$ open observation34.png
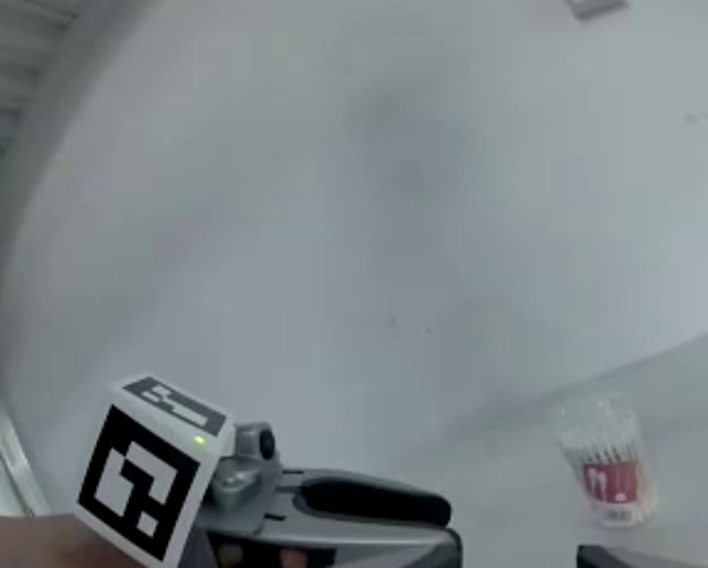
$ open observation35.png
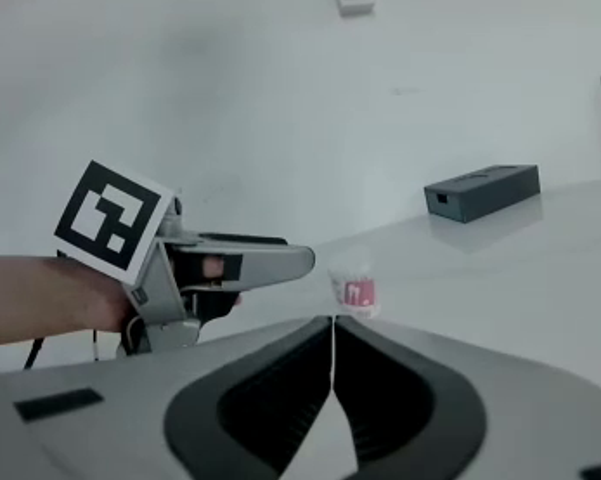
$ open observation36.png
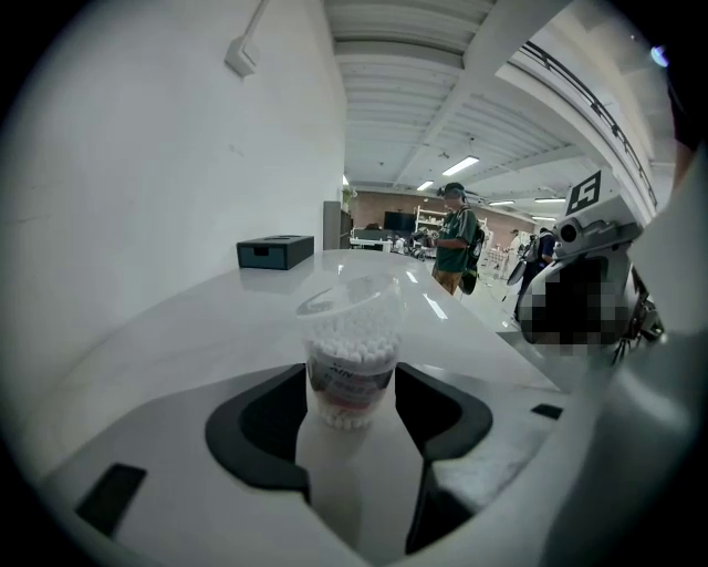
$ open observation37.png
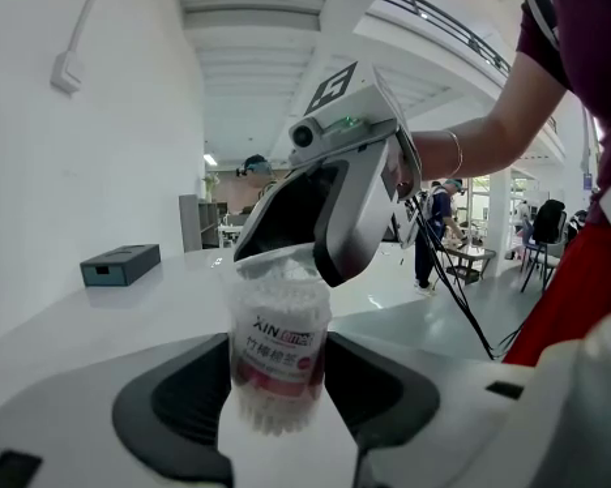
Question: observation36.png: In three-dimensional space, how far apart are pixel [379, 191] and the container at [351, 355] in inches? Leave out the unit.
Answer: 177.9

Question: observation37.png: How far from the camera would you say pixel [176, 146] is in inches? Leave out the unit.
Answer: 43.8

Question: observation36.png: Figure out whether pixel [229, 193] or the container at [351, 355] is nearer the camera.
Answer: container at [351, 355]

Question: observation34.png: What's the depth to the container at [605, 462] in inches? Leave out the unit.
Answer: 6.7

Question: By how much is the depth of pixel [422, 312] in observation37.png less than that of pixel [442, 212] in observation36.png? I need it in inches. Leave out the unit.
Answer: 139.8

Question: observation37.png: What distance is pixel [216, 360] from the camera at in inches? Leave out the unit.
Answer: 2.7

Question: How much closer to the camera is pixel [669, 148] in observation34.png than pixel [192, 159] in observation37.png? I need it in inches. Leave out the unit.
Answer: 43.6

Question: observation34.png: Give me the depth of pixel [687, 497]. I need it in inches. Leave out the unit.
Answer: 5.9

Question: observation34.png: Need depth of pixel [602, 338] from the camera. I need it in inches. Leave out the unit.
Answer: 18.3

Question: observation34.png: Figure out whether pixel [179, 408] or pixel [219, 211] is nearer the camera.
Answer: pixel [179, 408]

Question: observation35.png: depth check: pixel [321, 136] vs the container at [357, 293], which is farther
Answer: pixel [321, 136]

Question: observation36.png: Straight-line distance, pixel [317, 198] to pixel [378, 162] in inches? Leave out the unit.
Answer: 136.2

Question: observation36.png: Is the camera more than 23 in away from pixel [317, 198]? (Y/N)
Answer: Y

